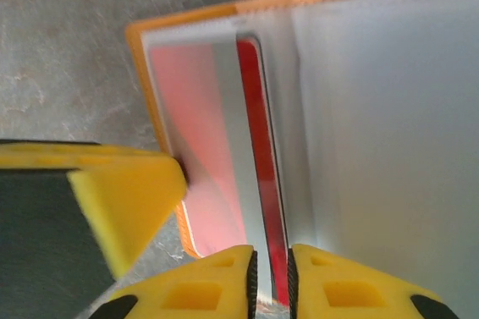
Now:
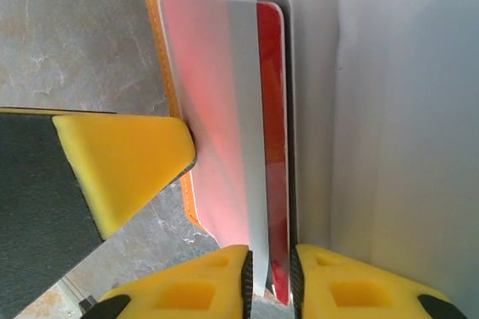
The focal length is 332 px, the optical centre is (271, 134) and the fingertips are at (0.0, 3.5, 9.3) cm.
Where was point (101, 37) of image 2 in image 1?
[89, 61]
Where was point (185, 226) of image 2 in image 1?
[174, 242]
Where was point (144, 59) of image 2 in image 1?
[136, 85]
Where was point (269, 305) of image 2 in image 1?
[258, 315]
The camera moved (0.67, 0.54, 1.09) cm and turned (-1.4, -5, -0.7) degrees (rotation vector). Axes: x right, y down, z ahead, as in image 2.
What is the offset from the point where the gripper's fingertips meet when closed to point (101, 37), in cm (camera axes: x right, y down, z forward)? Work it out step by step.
In image 1: (89, 61)
Lens distortion: small
Corrected for the turn = (89, 61) rotated by (1.4, 5, 0.7) degrees = (125, 54)
Shift in x = 125 - 101 = 24 px
Pixels from centre = 125 - 271 = -146 px
Depth = (focal length × move right - pixels from centre × move ahead) / shift = (332 × 0.67 - (-146) × 1.09) / 24 = (222.44 - (-159.14)) / 24 = 381.58 / 24 = 15.9 cm
Right of the camera ≈ -8.3 cm
Down from the camera ≈ -4.7 cm
Offset = (right, down, depth) - fingertips = (-8.3, -4.7, 15.9) - (0.0, 3.5, 9.3) = (-8.3, -8.2, 6.6) cm
Would the fingertips close on that exact spot? no
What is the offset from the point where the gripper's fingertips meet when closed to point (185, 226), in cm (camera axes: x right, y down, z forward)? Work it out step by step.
In image 1: (174, 242)
Lens distortion: small
Corrected for the turn = (174, 242) rotated by (1.4, 5, 0.7) degrees = (204, 230)
Shift in x = 204 - 185 = 19 px
Pixels from centre = 204 - 271 = -67 px
Depth = (focal length × move right - pixels from centre × move ahead) / shift = (332 × 0.67 - (-67) × 1.09) / 19 = (222.44 - (-73.03)) / 19 = 295.47 / 19 = 15.6 cm
Right of the camera = (x - centre x) × depth / focal length = (185 - 271) × 15.6 / 332 = -4.0 cm
Down from the camera = (y - centre y) × depth / focal length = (226 - 134) × 15.6 / 332 = 4.3 cm
Offset = (right, down, depth) - fingertips = (-4.0, 4.3, 15.6) - (0.0, 3.5, 9.3) = (-4.0, 0.8, 6.3) cm
Would the fingertips close on that exact spot? no
